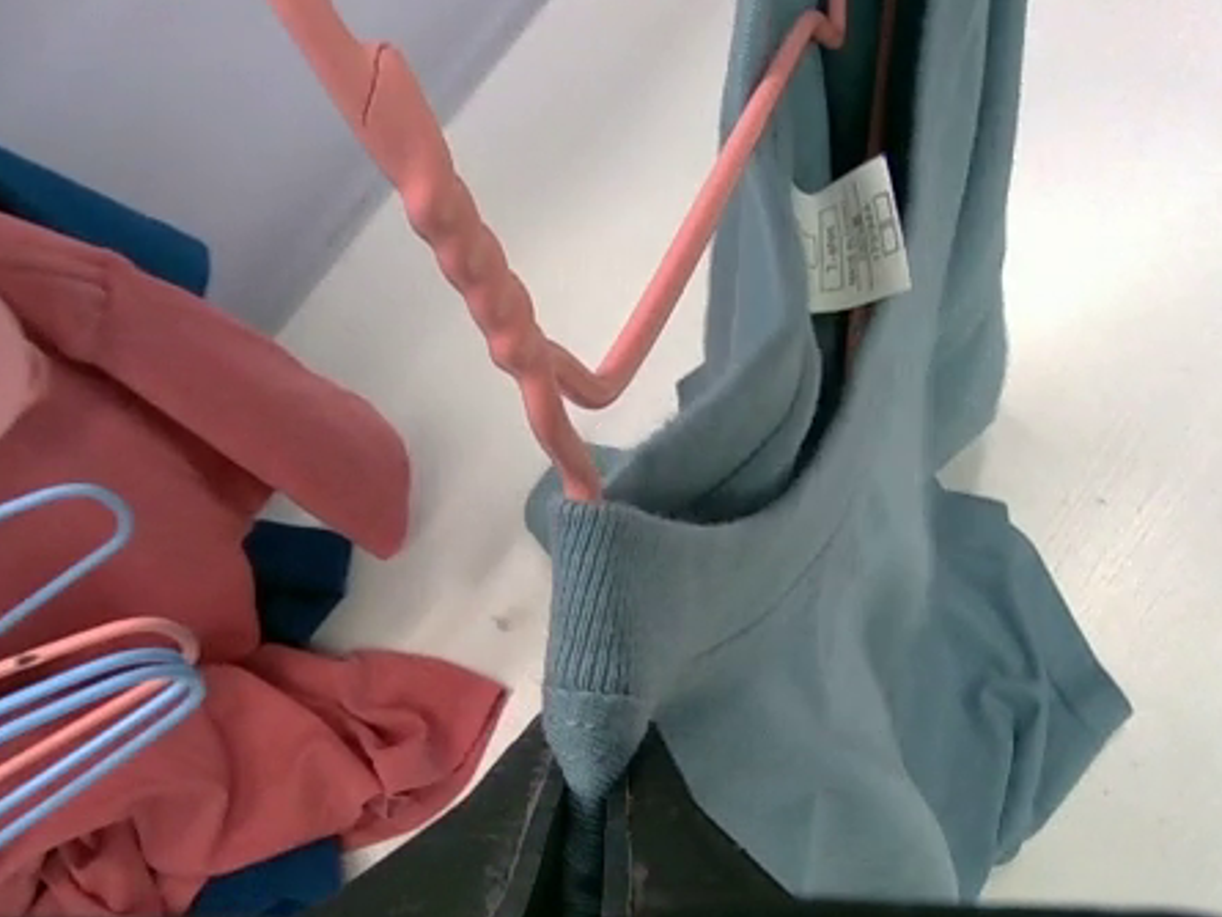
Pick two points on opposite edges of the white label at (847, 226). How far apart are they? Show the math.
Physical span ≈ 2.3 cm
Opposite edges: (838, 179), (863, 302)
Span in the image = √((863 − 838)² + (302 − 179)²) = 126 px
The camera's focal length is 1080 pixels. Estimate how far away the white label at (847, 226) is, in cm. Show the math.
Depth = focal length × physical span ÷ span in the image = 1080 × 2.3 ÷ 126 = 19.7 cm
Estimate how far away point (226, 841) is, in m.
0.541
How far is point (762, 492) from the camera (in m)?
0.179
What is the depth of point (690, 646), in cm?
14.6
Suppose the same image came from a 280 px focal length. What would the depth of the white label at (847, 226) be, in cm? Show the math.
Depth = focal length × physical span ÷ span in the image = 280 × 2.3 ÷ 126 = 5.1 cm
